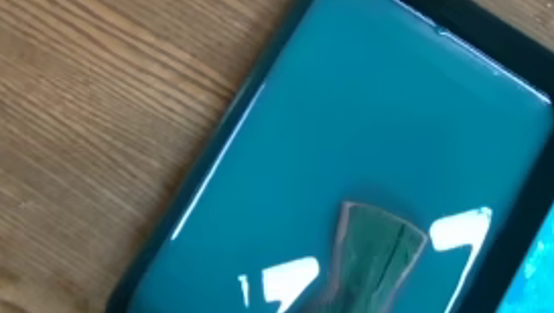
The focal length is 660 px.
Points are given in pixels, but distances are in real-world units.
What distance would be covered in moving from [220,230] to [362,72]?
12.9cm

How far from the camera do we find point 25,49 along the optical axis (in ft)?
1.282

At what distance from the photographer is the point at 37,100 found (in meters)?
0.387

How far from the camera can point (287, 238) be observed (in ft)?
1.273

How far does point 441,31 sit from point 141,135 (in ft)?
0.639

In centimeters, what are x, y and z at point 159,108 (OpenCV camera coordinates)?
(-7.0, -2.8, 39.4)

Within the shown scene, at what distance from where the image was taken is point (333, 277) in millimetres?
388

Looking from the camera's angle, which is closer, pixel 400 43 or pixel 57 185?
pixel 57 185

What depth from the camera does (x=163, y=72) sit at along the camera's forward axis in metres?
0.398

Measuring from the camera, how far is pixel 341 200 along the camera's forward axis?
1.294 feet

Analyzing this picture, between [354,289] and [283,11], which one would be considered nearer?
[354,289]

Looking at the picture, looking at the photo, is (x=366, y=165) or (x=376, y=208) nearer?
(x=376, y=208)

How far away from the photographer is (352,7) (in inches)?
16.15

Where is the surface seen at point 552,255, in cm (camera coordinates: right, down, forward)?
(17.2, 6.1, 40.5)

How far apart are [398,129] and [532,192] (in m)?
0.092

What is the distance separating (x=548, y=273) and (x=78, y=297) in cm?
28.4

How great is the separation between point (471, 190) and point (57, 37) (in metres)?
0.265

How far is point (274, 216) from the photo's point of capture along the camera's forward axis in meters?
0.389

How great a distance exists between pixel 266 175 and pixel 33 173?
13.5 cm

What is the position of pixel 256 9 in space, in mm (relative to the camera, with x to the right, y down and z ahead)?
(-12, -90, 409)

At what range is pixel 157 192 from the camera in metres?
0.387
